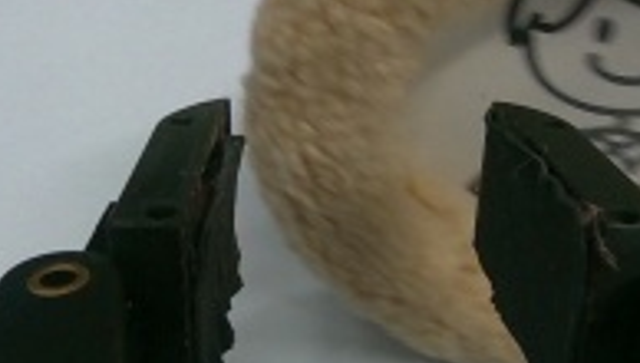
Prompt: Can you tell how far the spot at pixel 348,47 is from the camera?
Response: 11.5 cm.

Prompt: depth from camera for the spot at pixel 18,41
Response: 22.3 cm.

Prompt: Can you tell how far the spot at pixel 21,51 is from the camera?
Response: 22.1 cm.

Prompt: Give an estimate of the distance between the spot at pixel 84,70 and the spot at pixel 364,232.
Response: 12.6 cm.

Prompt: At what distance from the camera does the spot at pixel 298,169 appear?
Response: 11.6 cm.

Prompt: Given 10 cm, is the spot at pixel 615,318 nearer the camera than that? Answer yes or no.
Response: Yes.

